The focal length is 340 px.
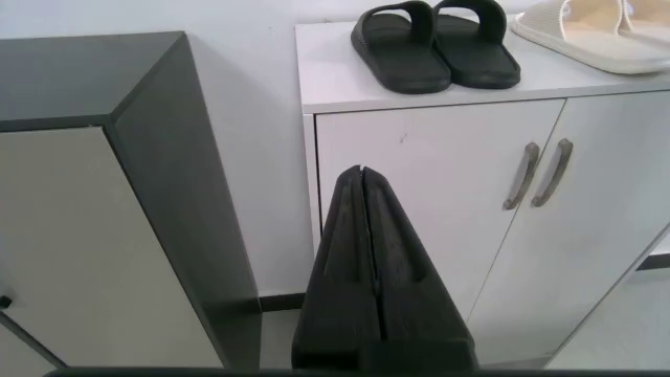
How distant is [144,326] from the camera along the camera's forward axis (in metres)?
0.432

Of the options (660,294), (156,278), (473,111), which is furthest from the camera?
(660,294)

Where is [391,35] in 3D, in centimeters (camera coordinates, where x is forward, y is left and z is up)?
(32.8, -5.5, 15.4)

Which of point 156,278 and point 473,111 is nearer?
point 473,111

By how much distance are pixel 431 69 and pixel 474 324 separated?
0.421 m

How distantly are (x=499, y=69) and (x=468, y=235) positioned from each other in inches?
7.07

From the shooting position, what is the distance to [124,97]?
0.273m

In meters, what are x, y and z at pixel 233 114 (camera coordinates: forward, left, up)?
(0.504, 0.149, 0.118)

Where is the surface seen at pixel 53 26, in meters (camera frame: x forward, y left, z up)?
(0.415, 0.346, 0.207)

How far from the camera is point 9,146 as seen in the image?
9.95 inches

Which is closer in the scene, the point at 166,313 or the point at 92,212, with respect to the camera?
the point at 92,212

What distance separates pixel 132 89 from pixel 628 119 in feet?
1.407

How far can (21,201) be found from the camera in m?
0.288

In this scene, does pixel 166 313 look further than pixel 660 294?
No

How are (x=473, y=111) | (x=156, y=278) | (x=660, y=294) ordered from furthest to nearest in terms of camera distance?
(x=660, y=294) → (x=156, y=278) → (x=473, y=111)

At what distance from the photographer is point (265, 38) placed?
438 millimetres

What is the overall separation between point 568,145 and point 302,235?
0.492 m

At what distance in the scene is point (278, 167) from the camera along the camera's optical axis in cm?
57.3

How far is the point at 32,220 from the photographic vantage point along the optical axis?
30.3 cm

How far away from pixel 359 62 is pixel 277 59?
0.595ft

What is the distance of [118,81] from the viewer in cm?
30.4

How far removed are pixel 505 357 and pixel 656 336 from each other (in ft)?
1.397

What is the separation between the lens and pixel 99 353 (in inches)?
18.31
